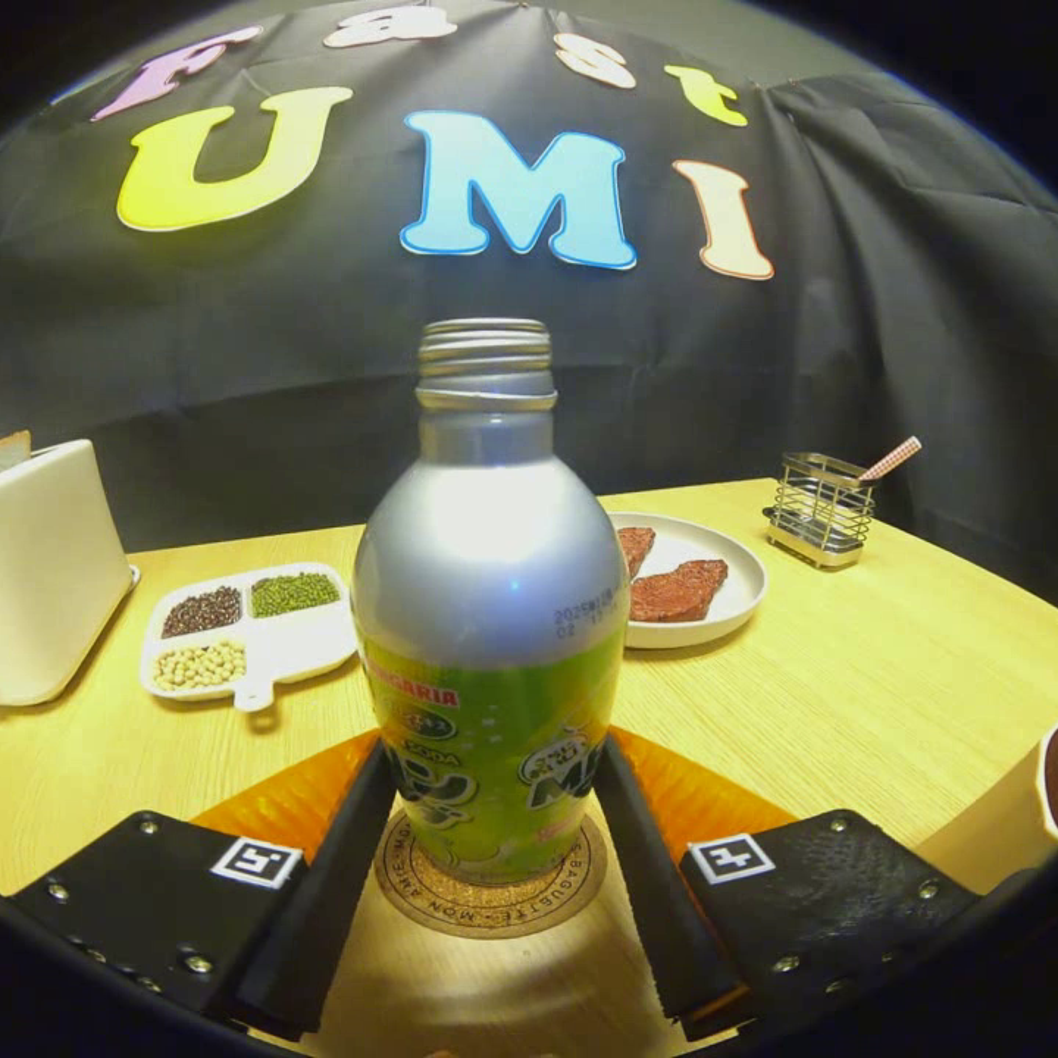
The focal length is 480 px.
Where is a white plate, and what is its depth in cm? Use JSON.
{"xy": [688, 541], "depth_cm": 40.8}
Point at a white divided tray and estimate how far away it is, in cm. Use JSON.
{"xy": [301, 641], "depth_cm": 27.3}
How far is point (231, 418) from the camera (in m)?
0.47
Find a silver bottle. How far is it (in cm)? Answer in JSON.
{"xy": [491, 567], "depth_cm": 8.2}
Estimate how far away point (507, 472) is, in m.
0.09
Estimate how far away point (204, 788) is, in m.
0.17
